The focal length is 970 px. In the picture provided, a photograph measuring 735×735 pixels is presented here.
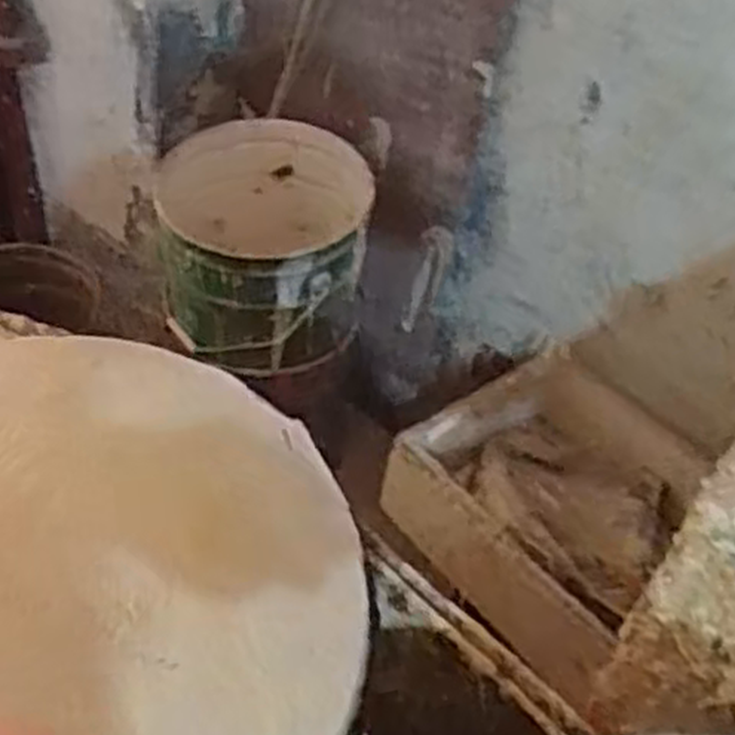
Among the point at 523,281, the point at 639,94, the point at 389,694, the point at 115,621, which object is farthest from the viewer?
the point at 523,281

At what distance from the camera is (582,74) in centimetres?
129.2

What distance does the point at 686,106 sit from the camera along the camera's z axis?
4.066 feet

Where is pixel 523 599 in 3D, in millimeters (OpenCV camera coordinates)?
(198, 300, 1302)

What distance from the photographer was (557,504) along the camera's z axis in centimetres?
151.2

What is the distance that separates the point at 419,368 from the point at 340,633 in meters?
1.254

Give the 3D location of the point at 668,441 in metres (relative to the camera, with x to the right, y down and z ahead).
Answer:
(0.443, 0.110, 1.520)

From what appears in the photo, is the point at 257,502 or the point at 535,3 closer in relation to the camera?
the point at 257,502

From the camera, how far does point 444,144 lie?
4.801ft

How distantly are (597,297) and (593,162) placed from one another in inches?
8.64

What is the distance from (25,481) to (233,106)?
114.1cm

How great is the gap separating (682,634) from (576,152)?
83.2 cm

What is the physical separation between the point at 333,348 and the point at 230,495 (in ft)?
2.895

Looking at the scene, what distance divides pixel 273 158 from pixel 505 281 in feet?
1.397

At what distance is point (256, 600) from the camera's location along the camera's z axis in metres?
0.530

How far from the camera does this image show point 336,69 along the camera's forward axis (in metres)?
1.463

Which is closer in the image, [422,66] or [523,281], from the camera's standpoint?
[422,66]

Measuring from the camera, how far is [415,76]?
1422 mm

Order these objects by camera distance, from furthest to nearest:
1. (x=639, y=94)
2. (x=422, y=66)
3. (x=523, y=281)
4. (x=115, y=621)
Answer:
(x=523, y=281), (x=422, y=66), (x=639, y=94), (x=115, y=621)

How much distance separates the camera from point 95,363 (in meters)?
0.648

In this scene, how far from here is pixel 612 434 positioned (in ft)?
5.094

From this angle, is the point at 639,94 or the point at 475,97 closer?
the point at 639,94

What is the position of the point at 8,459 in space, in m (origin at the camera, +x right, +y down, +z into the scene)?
(-0.223, 0.058, 0.583)
